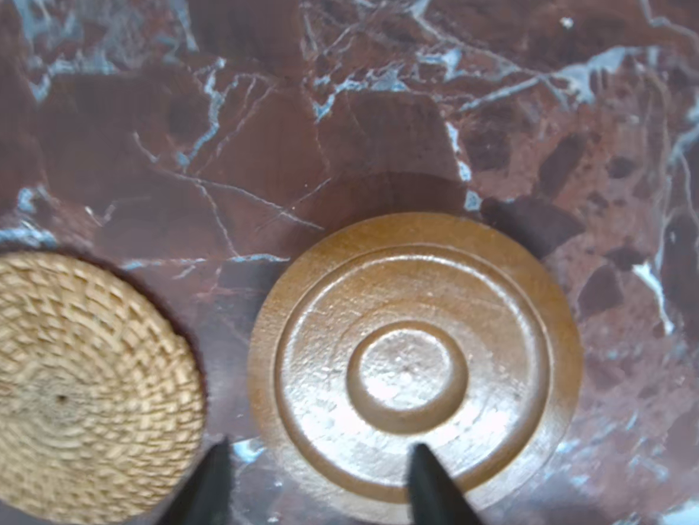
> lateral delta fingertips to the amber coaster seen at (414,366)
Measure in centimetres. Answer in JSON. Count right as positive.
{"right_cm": 3.3}
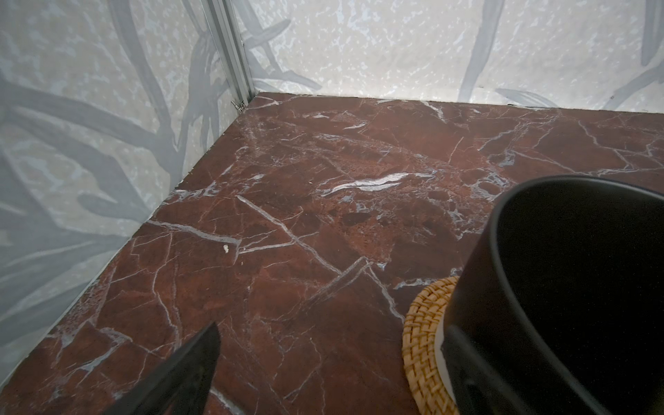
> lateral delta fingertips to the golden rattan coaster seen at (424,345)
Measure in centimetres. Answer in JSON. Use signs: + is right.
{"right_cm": 5.9}
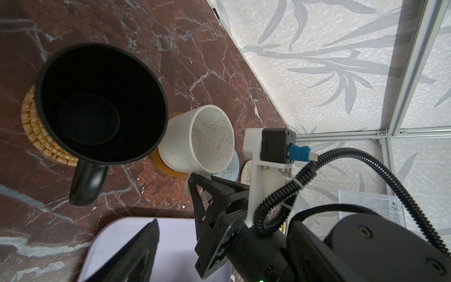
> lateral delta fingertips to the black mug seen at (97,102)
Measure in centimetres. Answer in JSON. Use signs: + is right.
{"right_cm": -15.4}
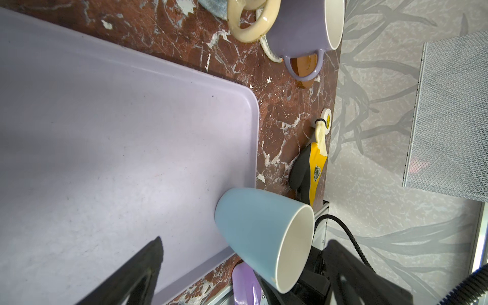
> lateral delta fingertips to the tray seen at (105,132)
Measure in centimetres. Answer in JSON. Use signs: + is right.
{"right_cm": -10.5}
